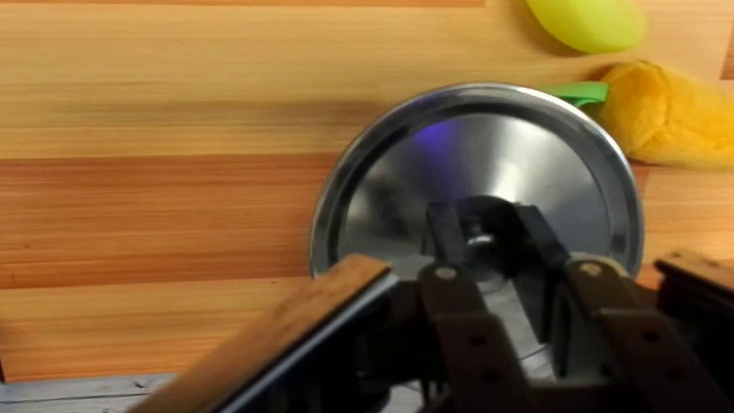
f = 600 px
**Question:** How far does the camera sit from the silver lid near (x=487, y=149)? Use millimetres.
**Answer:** roughly 177 millimetres

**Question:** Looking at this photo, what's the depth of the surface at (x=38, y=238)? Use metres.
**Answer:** roughly 0.262 metres

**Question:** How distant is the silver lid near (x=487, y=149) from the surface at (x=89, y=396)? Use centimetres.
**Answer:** roughly 22.3 centimetres

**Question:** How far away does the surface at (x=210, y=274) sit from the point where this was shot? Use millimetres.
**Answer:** roughly 277 millimetres

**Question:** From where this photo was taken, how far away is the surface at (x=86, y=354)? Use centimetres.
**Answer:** roughly 28.8 centimetres

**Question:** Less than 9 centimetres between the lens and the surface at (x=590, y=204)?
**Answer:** no

